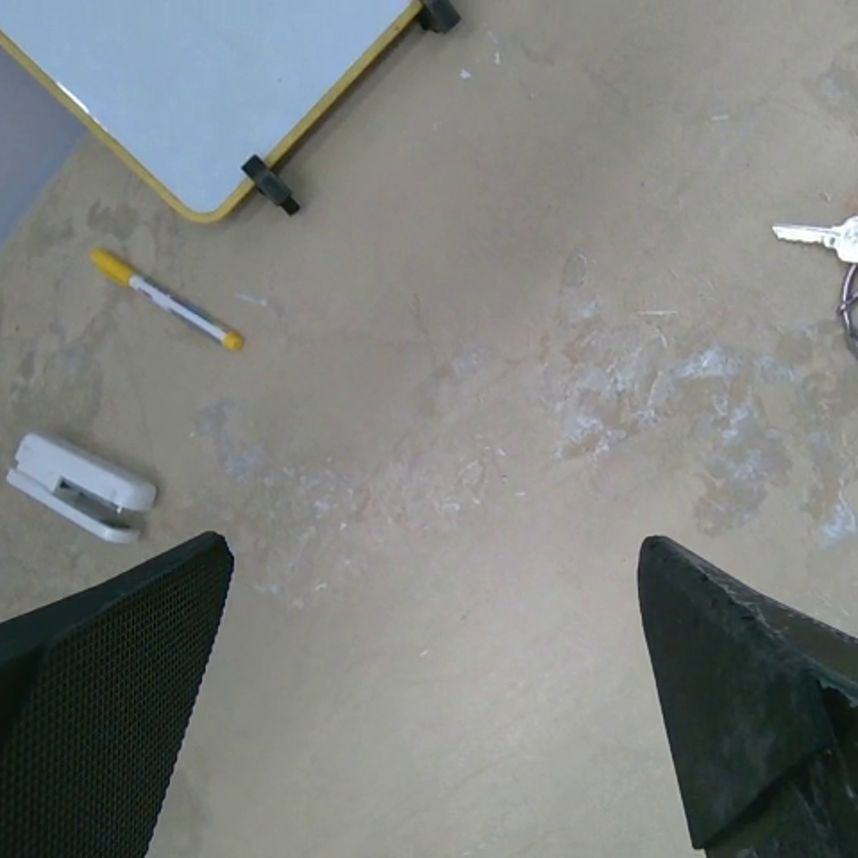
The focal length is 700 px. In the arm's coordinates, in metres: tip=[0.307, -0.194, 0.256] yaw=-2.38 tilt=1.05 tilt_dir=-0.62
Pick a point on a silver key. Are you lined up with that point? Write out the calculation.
Silver key: at (849, 240)
Spot straight below the gripper: (592, 559)
Error right in the image ≈ 0.138 m
Error up in the image ≈ 0.158 m
Image right, in the arm's axes = (cos(yaw), sin(yaw)) = (cos(-2.38), sin(-2.38)) = (-0.724, -0.690)
Image up, in the arm's axes = (-sin(yaw), cos(yaw)) = (0.690, -0.724)
Move = error right * image right + error up * image up = 0.138 * (-0.724, -0.690) + 0.158 * (0.690, -0.724) = (0.009, -0.210) m
Target = tip + move = (0.307, -0.194) + (0.009, -0.210) = (0.316, -0.404) m
Distance to move = sqrt(0.009^2 + (-0.210)^2) = 0.210 m
Lined up (within 0.02 m)? 0.210 >= 0.02, so no
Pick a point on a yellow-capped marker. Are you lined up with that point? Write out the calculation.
Yellow-capped marker: at (111, 267)
Spot straight below the gripper: (592, 559)
Error right in the image ≈ -0.322 m
Error up in the image ≈ 0.202 m
Image right, in the arm's axes = (cos(yaw), sin(yaw)) = (cos(-2.38), sin(-2.38)) = (-0.724, -0.690)
Image up, in the arm's axes = (-sin(yaw), cos(yaw)) = (0.690, -0.724)
Move = error right * image right + error up * image up = -0.322 * (-0.724, -0.690) + 0.202 * (0.690, -0.724) = (0.373, 0.076) m
Target = tip + move = (0.307, -0.194) + (0.373, 0.076) = (0.680, -0.118) m
Distance to move = sqrt(0.373^2 + 0.076^2) = 0.381 m
Lined up (within 0.02 m)? 0.381 >= 0.02, so no
